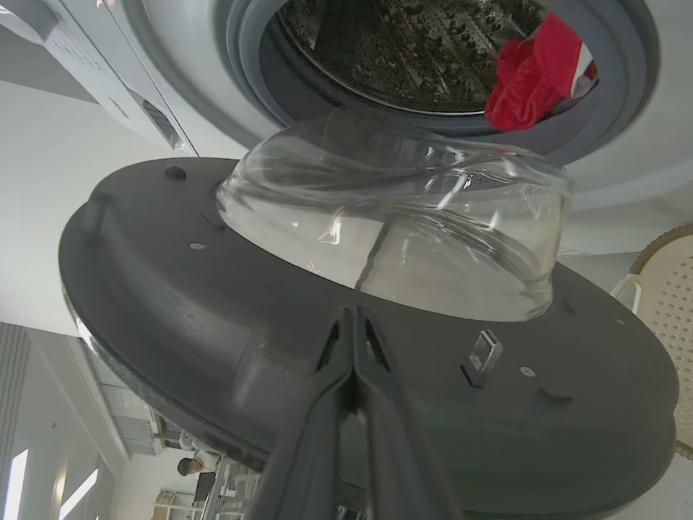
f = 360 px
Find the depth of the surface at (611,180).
Approximately 35.6 cm.

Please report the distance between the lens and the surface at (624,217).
Roughly 43.1 cm from the viewpoint.

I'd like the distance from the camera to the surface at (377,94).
Depth: 44.5 cm.

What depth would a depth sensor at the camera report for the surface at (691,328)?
Looks like 39.6 cm.

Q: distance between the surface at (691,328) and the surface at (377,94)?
approx 45.8 cm

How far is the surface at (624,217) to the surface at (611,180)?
Estimated: 10.8 cm.

